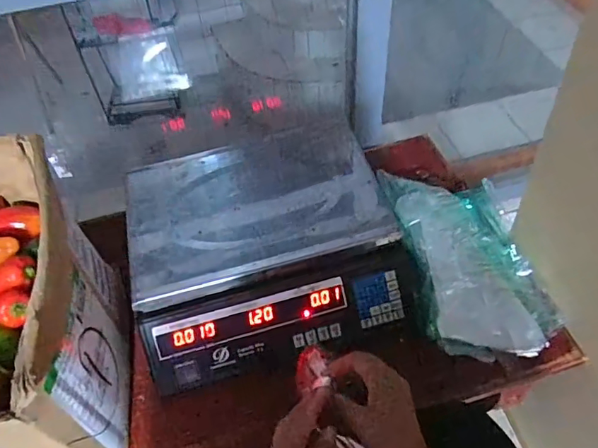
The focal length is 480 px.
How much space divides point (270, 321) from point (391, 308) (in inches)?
6.17

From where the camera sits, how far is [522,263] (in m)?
0.668

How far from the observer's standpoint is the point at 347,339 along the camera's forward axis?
609mm

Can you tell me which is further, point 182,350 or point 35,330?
point 182,350

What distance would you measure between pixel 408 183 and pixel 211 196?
0.272 meters

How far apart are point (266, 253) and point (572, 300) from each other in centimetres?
39.5

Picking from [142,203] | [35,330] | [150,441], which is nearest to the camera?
[35,330]

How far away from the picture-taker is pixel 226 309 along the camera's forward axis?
1.941 feet

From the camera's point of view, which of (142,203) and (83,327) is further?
(142,203)

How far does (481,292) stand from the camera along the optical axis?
1.998ft

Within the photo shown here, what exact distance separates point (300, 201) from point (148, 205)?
0.208m

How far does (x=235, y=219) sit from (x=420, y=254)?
0.793ft

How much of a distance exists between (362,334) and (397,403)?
158 millimetres

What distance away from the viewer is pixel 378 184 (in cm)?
63.7

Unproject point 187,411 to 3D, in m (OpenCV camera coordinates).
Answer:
(-0.134, 0.226, 0.575)

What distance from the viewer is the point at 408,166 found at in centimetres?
83.2

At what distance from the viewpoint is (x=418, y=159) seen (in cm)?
83.5

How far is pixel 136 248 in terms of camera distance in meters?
0.606

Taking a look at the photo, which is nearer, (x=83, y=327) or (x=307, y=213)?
(x=83, y=327)

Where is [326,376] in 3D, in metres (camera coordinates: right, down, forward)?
(0.030, 0.163, 0.510)

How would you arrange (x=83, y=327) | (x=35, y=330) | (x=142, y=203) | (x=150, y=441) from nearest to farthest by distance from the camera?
(x=35, y=330) < (x=83, y=327) < (x=150, y=441) < (x=142, y=203)

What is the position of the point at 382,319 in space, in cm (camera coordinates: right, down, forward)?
(10.8, 12.3, 61.4)

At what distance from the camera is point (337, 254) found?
0.605m
